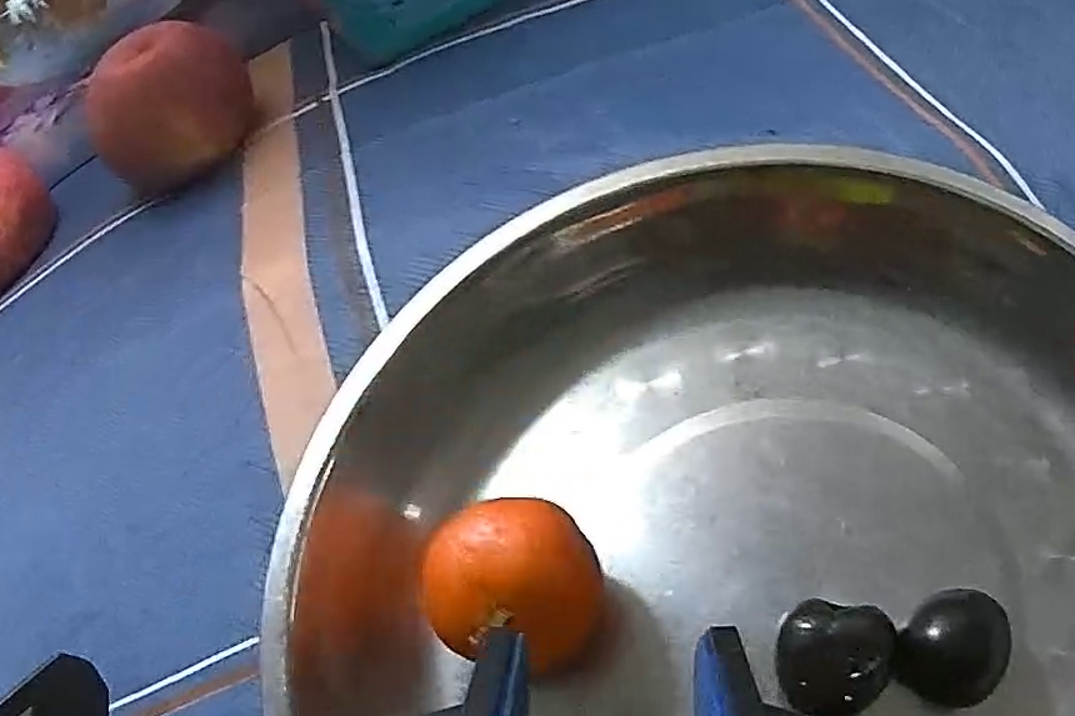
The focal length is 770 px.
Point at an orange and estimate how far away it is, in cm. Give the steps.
Pixel: (506, 562)
Endpoints: (424, 557), (602, 603)
Span in the image = sqrt((602 - 424)^2 + (603 - 557)^2) = 184 px
True span ≈ 4.0 cm
Distance = focal length * true span / span in the image = 770 * 4.0 / 184 = 16.7 cm
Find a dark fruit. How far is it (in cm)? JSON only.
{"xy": [833, 652], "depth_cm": 14.5}
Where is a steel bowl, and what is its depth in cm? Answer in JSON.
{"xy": [784, 376], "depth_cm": 19.6}
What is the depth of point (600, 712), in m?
0.169
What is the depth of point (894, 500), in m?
0.177
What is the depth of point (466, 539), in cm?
15.9
